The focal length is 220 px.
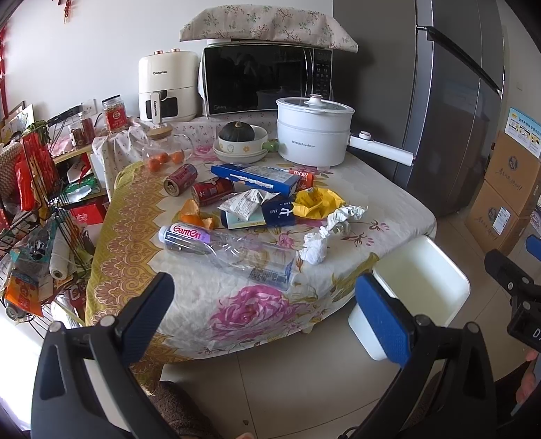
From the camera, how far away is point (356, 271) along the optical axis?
13.40 inches

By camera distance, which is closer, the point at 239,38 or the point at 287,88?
the point at 239,38

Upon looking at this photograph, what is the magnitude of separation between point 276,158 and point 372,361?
0.67 metres

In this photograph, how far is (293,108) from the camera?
1.647 ft

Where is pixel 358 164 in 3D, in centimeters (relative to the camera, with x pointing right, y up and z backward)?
(28.9, 17.8, -64.6)

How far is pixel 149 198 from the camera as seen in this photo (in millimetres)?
477

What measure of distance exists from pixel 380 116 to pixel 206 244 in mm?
761

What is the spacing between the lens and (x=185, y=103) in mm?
663

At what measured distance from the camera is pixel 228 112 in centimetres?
65.3

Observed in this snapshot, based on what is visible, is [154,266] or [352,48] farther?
[352,48]

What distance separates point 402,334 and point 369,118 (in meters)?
0.88

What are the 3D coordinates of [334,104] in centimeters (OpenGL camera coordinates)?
(20.7, 36.6, -59.4)

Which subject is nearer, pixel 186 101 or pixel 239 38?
pixel 239 38

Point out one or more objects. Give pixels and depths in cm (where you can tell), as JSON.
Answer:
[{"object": "table", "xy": [395, 203], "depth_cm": 47.6}, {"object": "clear plastic bottle", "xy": [224, 251]}, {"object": "crumpled white tissue", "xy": [313, 251], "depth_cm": 32.7}, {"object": "yellow wrapper", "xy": [317, 202], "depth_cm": 40.0}]

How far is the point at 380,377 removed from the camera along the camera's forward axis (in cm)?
40.9

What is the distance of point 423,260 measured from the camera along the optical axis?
46.4 cm

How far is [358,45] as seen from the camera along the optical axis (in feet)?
2.03

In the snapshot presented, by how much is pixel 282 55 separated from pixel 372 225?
59.6cm
